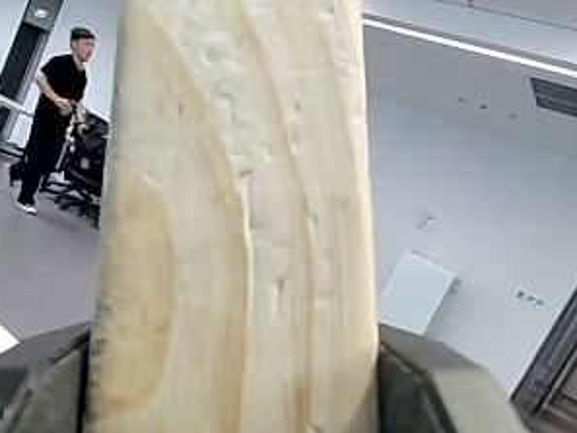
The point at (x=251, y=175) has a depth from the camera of 88mm.
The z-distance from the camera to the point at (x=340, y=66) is 96mm.
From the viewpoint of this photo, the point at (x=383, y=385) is 79mm away.
